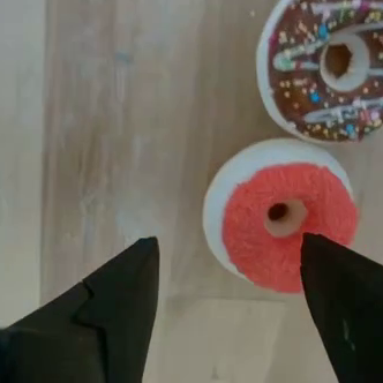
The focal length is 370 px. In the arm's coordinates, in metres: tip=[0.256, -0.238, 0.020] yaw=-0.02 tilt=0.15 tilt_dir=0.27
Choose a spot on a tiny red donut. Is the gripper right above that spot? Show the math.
Tiny red donut: pixel (281, 212)
Where the gripper would land: (219, 229)
Error right in the image ≈ 0.022 m
Error up in the image ≈ 0.002 m
Image right, in the arm's axes = (cos(yaw), sin(yaw)) = (cos(-0.02), sin(-0.02)) = (1.000, -0.020)
Image up, in the arm's axes = (-sin(yaw), cos(yaw)) = (0.020, 1.000)
Move = error right × image right + error up × image up = 0.022 × (1.000, -0.020) + 0.002 × (0.020, 1.000) = (0.022, 0.002) m
Goal = tip + move = (0.256, -0.238) + (0.022, 0.002) = (0.278, -0.236) m
Distance to move = √(0.022² + 0.002²) = 0.022 m
Lined up (within 0.02 m)? 0.022 ≥ 0.02, so no
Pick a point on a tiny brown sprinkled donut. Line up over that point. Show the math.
Tiny brown sprinkled donut: pixel (345, 58)
Where the gripper would land: (219, 229)
Error right in the image ≈ 0.041 m
Error up in the image ≈ 0.052 m
Image right, in the arm's axes = (cos(yaw), sin(yaw)) = (cos(-0.02), sin(-0.02)) = (1.000, -0.020)
Image up, in the arm's axes = (-sin(yaw), cos(yaw)) = (0.020, 1.000)
Move = error right × image right + error up × image up = 0.041 × (1.000, -0.020) + 0.052 × (0.020, 1.000) = (0.042, 0.051) m
Goal = tip + move = (0.256, -0.238) + (0.042, 0.051) = (0.298, -0.187) m
Distance to move = √(0.042² + 0.051²) = 0.066 m
Lined up already (within 0.02 m)? 0.066 ≥ 0.02, so no
